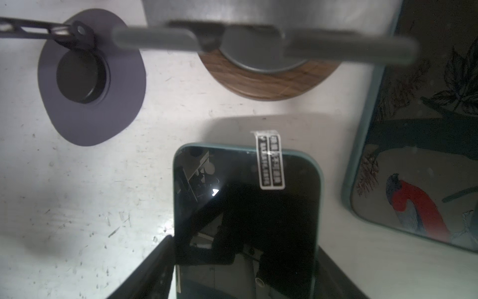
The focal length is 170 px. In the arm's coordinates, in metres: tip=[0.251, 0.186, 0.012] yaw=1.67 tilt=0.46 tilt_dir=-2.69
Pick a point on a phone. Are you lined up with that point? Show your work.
Phone: at (410, 186)
Spot straight below the gripper: (238, 243)
Error right in the picture ≈ 0.085 m
Error up in the picture ≈ 0.035 m
Picture right, in the arm's axes = (cos(yaw), sin(yaw)) = (cos(1.67), sin(1.67)) = (-0.099, 0.995)
Picture up, in the arm's axes = (-sin(yaw), cos(yaw)) = (-0.995, -0.099)
Move = error right * picture right + error up * picture up = 0.085 * (-0.099, 0.995) + 0.035 * (-0.995, -0.099) = (-0.043, 0.081) m
New position = tip + move = (0.251, 0.186) + (-0.043, 0.081) = (0.208, 0.267) m
Distance to move = sqrt((-0.043)^2 + 0.081^2) = 0.092 m
Lined up (within 0.02 m)? 0.092 >= 0.02, so no
